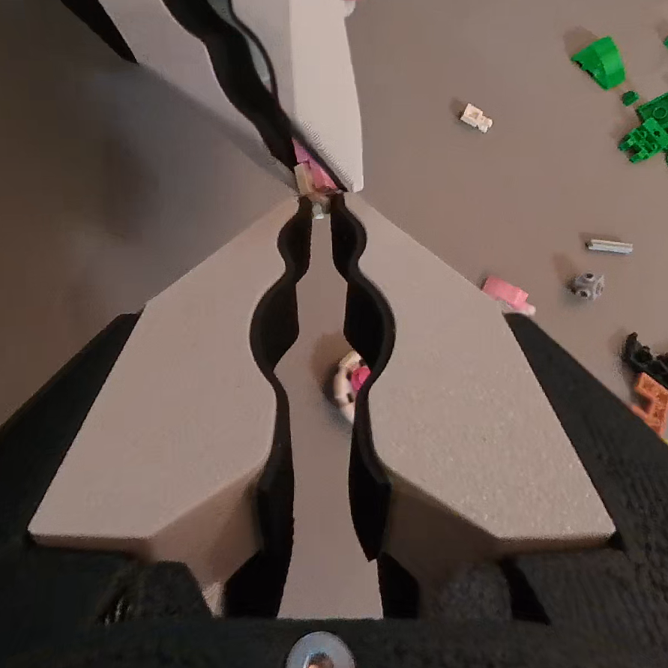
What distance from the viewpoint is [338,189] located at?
147 mm

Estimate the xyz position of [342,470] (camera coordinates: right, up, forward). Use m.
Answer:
(0.003, -0.043, 0.208)

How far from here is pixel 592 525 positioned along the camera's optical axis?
0.069 meters

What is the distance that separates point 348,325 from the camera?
0.372 ft

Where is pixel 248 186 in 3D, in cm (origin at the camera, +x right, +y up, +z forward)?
(-3.2, 5.7, 22.1)

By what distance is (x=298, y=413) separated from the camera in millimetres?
207

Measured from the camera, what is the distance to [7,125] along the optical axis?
196 millimetres

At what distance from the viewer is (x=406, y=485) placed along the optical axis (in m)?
0.073

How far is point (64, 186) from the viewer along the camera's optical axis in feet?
0.650

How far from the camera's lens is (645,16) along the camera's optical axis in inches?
13.16

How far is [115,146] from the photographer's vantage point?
0.207m
